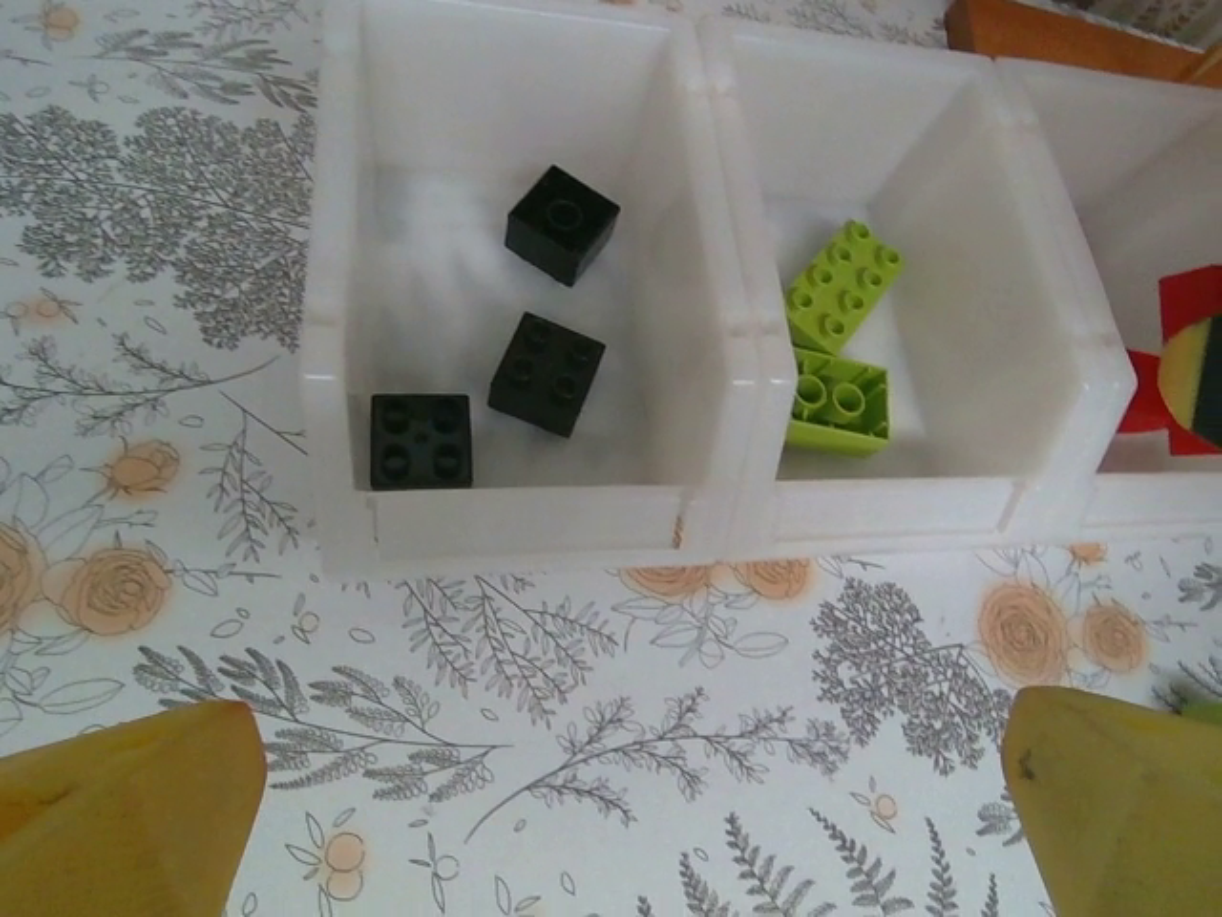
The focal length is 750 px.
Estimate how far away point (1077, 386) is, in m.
0.24
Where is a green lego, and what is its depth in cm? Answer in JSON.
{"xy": [829, 300], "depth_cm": 29.6}
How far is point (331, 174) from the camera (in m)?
0.20
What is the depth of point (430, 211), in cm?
29.3
